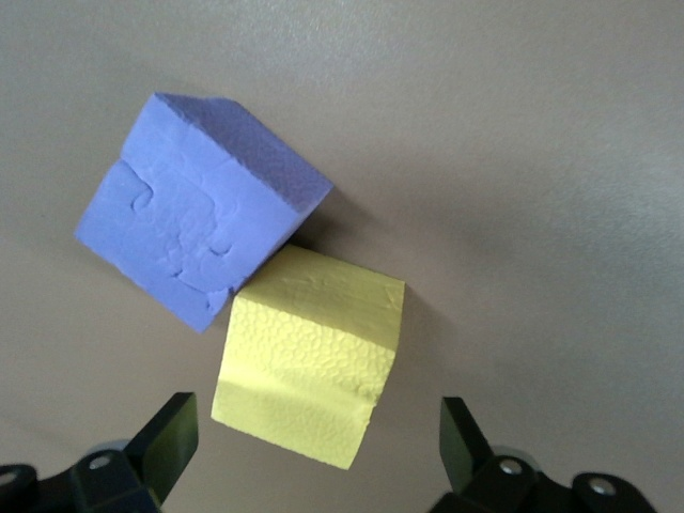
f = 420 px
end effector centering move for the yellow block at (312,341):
left: 0.1 cm, then up: 3.6 cm
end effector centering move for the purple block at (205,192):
left: 3.5 cm, then up: 8.7 cm
